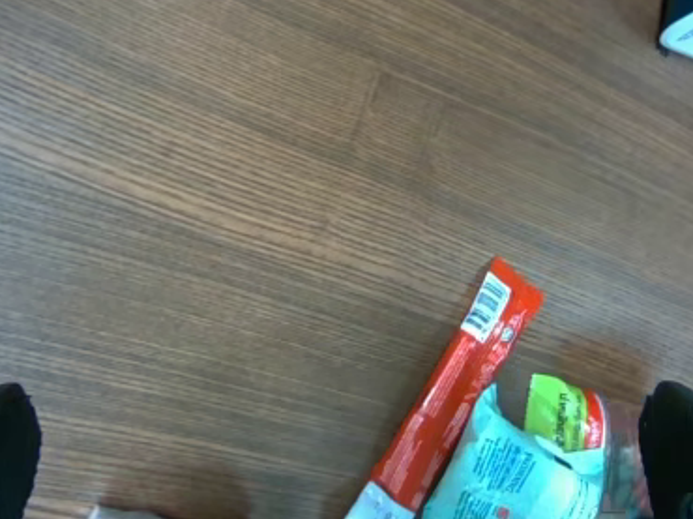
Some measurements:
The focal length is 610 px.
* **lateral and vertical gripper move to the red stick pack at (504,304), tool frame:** right by 8 centimetres; down by 11 centimetres
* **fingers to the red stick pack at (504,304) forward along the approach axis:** 18 centimetres
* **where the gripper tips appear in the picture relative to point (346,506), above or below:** above
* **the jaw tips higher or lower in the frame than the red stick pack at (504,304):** lower
